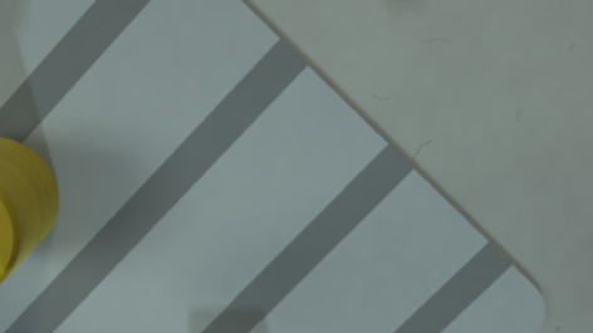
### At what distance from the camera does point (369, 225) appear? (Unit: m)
0.181 m

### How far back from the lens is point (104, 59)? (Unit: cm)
16.4 cm

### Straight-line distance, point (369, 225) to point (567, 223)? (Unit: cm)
5.9 cm

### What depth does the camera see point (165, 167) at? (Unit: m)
0.172 m

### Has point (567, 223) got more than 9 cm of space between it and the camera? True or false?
true

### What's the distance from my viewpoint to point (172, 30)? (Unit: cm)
16.4 cm

